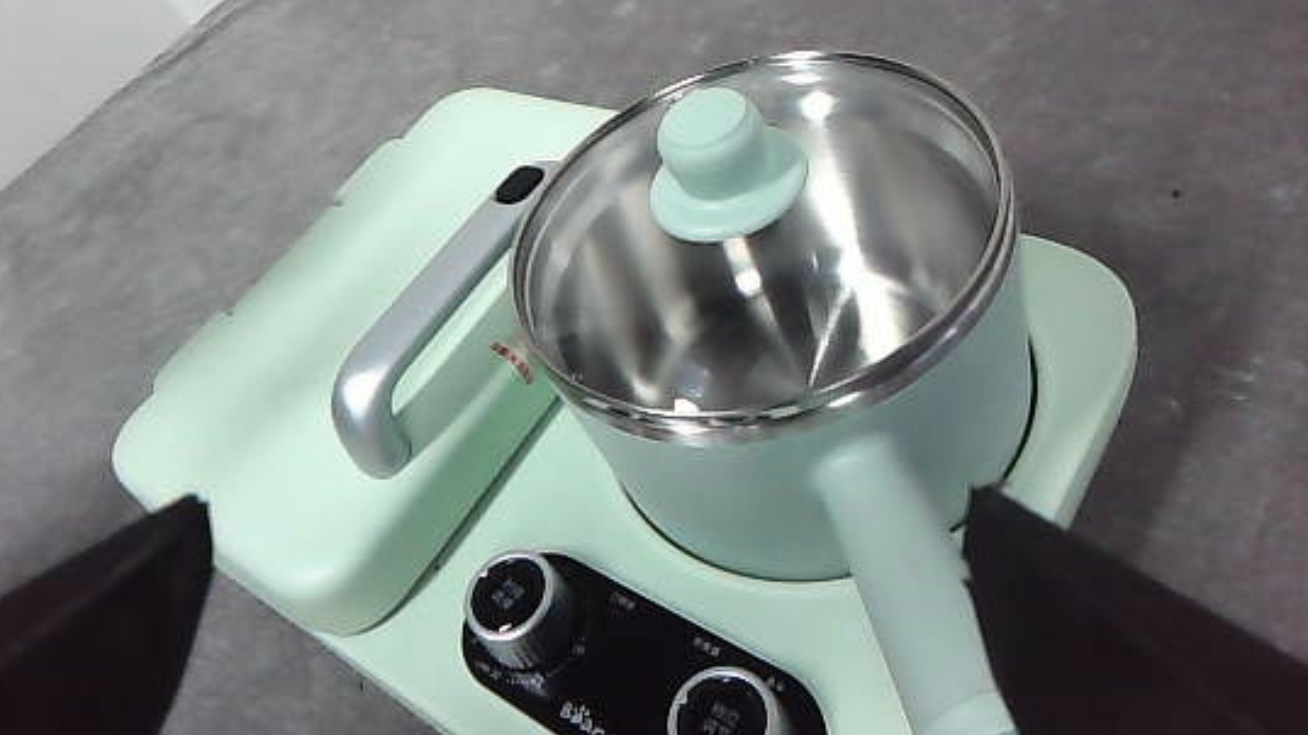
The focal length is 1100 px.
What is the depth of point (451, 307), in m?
0.410
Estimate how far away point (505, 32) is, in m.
0.784
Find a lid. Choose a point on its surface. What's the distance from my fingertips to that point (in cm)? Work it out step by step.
Where the fingertips would meet: at (595, 527), depth: about 12.3 cm
Lid: at (780, 232), depth: about 32.8 cm
Forward = object depth - fingertip depth = 32.8 - 12.3 = 20.5 cm
Right of the fingertips: about 5.7 cm
Down from the fingertips: about -3.9 cm
Distance = sqrt(forward^2 + right^2 + down^2) = sqrt(20.5^2 + 5.7^2 + (-3.9)^2) = 21.6 cm
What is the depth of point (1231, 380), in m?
0.412
